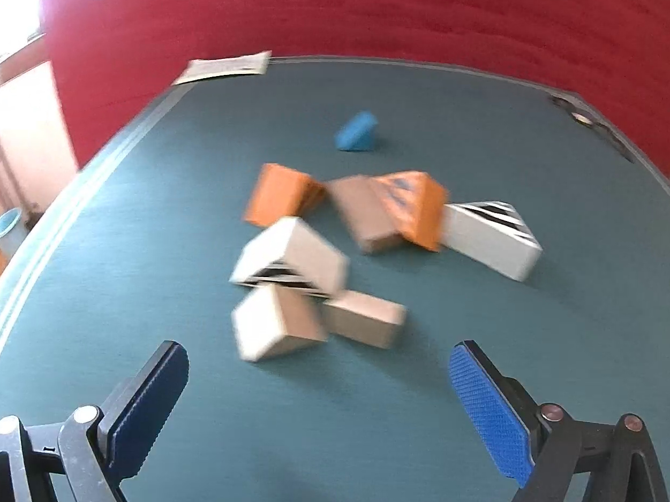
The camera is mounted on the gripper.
If the paper slip stays put and the plain light wooden cube at [356, 316] is nudged sideways toward it, is the plain light wooden cube at [356, 316] nudged right or left?
Answer:
left
Suppose both were swapped for identical balls at the same spots. Which ball would appear tinier, the paper slip or the plain light wooden cube at [356, 316]?
Answer:
the paper slip
With focus locked on the paper slip, does the plain light wooden cube at [356, 316] sit behind the focus or in front of the focus?
Answer:
in front of the focus
An instruction says 'move ___ from the paper slip to reach the plain light wooden cube at [356, 316]' in the camera's view. Which word would make it wrong, left or right?
Answer:
left
